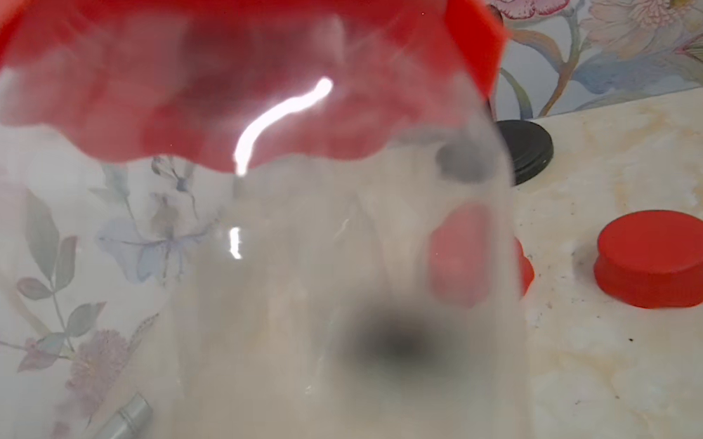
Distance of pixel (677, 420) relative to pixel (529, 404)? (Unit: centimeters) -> It comes to 8 centimeters.
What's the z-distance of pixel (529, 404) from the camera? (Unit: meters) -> Roughly 0.36 meters.
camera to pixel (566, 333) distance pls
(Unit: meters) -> 0.40 meters from the camera.
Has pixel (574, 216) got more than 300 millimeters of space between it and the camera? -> yes
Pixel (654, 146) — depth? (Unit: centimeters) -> About 53 centimeters from the camera.
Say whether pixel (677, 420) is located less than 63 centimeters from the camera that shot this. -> yes
